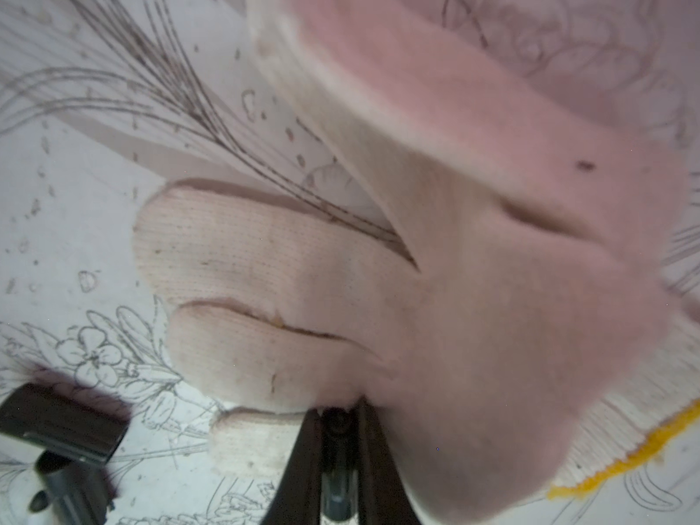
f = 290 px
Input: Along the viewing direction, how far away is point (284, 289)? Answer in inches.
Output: Roughly 3.2 in.
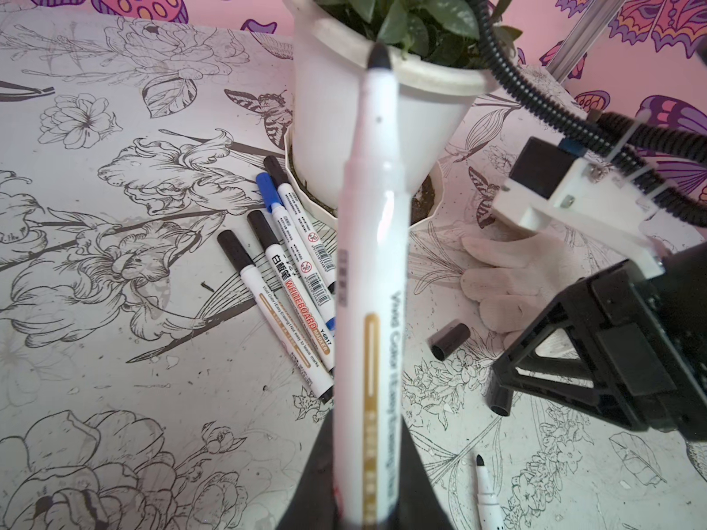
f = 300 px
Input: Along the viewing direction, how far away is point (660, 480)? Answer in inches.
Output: Roughly 9.0 in.
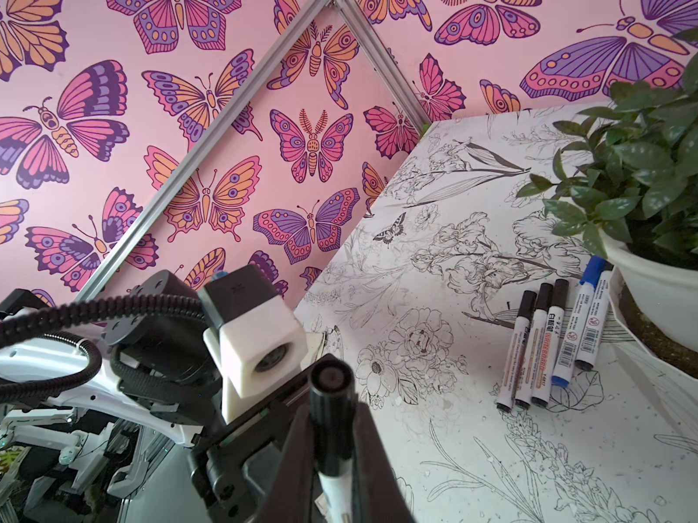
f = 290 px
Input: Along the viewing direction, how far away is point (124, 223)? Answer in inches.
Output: Roughly 23.8 in.
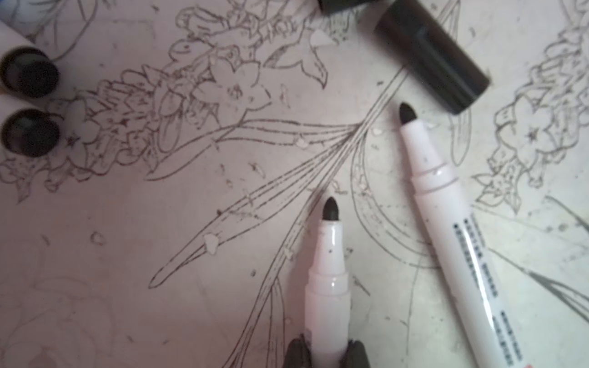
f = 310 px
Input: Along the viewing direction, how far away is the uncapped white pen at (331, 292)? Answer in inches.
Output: Roughly 3.3 in.
